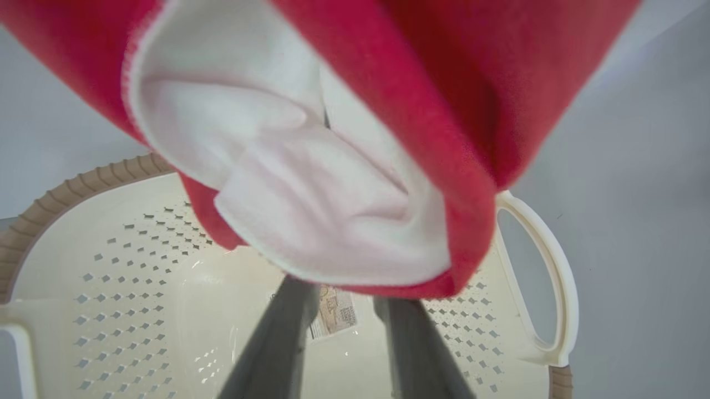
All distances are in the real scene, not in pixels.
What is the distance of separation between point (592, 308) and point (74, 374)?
49.9 cm

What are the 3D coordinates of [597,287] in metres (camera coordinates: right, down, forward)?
(0.316, 0.121, 0.337)

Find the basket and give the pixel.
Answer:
(84, 180)

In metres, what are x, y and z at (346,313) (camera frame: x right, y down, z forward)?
(-0.006, 0.119, 0.269)

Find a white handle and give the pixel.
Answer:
[559, 288]

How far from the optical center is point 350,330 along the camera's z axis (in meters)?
0.267

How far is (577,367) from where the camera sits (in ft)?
0.995

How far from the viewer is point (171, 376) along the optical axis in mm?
210

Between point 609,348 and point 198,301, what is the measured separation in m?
0.476

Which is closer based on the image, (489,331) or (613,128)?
(489,331)

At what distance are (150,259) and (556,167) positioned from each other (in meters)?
0.476

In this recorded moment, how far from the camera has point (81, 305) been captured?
15.3cm

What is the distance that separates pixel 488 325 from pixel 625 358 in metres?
0.294

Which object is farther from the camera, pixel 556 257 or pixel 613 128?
pixel 613 128

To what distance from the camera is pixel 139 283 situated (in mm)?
194

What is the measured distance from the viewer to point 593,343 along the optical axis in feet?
1.038

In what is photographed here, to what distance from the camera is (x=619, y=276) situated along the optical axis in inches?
13.74

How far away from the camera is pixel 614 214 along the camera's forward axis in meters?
0.374

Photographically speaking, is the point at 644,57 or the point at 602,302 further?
the point at 644,57
